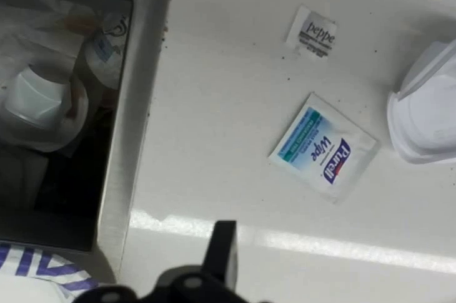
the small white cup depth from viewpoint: 0.298 m
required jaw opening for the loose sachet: 0.061 m
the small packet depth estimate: 0.286 m
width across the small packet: 0.030 m
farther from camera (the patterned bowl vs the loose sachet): the loose sachet
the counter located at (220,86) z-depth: 0.279 m
